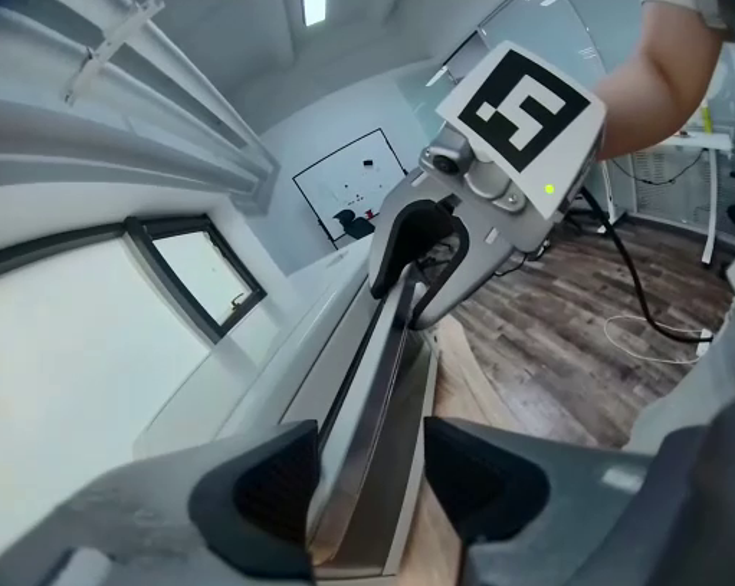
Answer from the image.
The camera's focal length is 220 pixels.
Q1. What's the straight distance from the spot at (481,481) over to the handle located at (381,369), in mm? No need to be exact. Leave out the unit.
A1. 74

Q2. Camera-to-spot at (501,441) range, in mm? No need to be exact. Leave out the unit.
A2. 63

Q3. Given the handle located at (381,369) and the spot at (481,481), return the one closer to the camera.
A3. spot at (481,481)

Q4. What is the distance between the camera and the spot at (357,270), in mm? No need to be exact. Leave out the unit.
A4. 216

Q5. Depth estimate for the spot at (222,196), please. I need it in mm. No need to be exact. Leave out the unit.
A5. 1566

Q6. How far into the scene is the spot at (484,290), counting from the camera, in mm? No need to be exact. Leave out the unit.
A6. 1595

